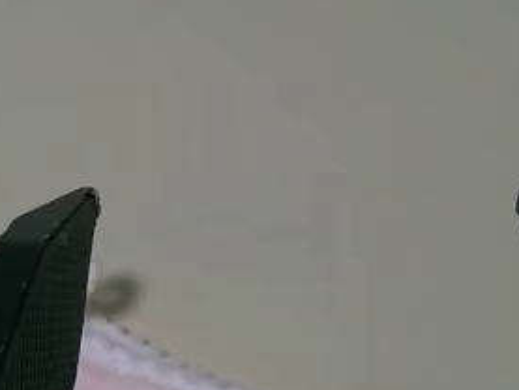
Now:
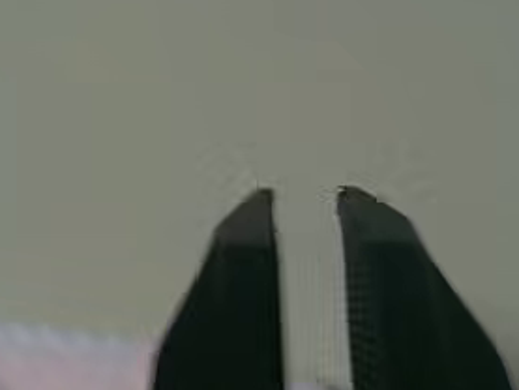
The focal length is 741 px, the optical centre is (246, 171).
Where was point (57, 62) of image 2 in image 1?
[317, 156]
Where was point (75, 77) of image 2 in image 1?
[336, 174]
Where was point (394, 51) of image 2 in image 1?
out of view
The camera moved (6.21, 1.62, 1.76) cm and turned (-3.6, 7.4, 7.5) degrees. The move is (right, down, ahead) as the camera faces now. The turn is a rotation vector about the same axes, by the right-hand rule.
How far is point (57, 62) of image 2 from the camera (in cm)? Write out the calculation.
In image 1: (317, 156)
Lens distortion: small
Without the rotation = (317, 156) rotated by (3.6, -7.4, -7.5) degrees = (216, 107)
Disparity in x = 216 - 57 = 159 px
Pixels from centre = 216 - 246 = -30 px
Depth = (focal length × move right - pixels from centre × move ahead) / disparity = (741 × 6.21 - (-30) × 1.76) / 159 = (4601.61 - (-52.8)) / 159 = 4654.41 / 159 = 29.3 cm
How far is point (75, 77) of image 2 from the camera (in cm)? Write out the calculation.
In image 1: (336, 174)
Lens distortion: small
Without the rotation = (336, 174) rotated by (3.6, -7.4, -7.5) degrees = (237, 122)
Disparity in x = 237 - 75 = 162 px
Pixels from centre = 237 - 246 = -9 px
Depth = (focal length × move right - pixels from centre × move ahead) / disparity = (741 × 6.21 - (-9) × 1.76) / 162 = (4601.61 - (-15.84)) / 162 = 4617.45 / 162 = 28.5 cm
